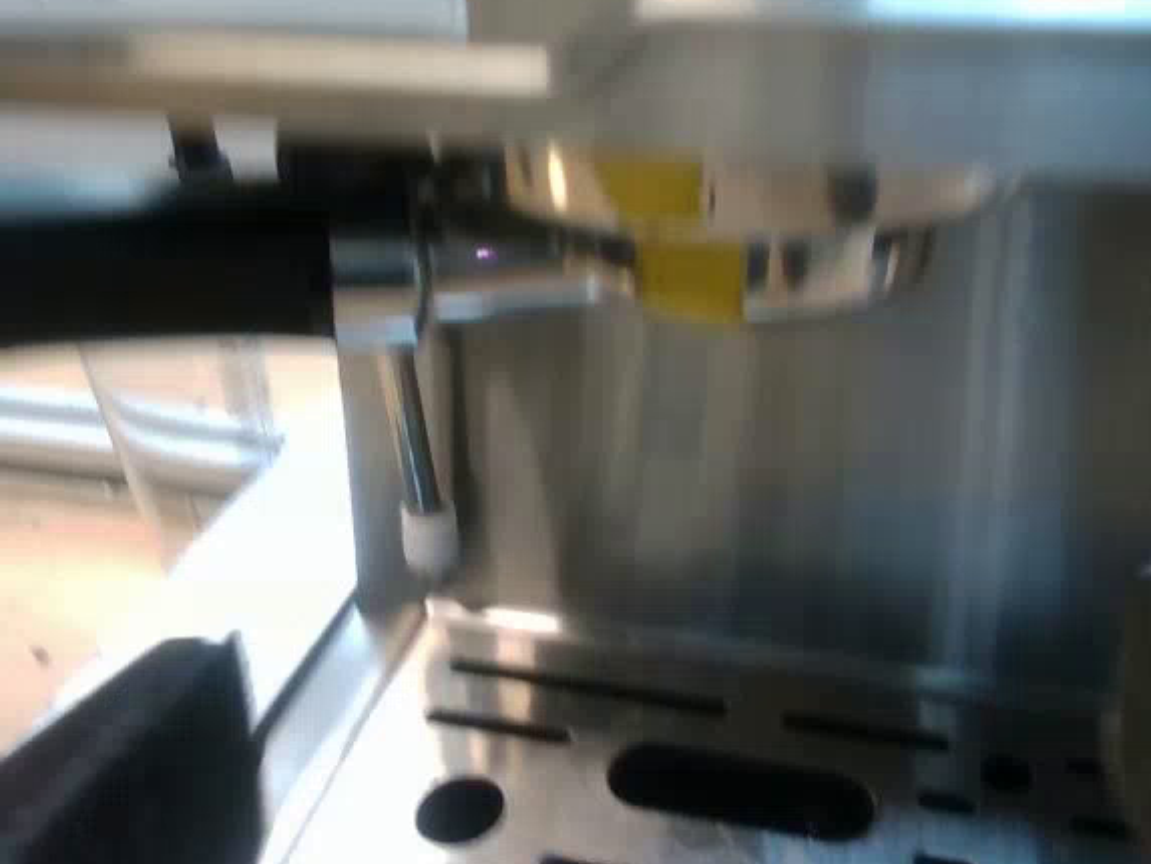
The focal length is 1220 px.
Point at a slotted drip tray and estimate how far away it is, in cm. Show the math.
Pixel: (525, 748)
Edges: (354, 741), (1095, 741)
Apparent span = 1095 - 354 = 741 px
True span ≈ 16.2 cm
Depth = focal length · true span / apparent span = 1220 · 16.2 / 741 = 26.7 cm
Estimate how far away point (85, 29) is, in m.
0.121
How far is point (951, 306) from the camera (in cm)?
24.0
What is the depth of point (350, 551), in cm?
33.8
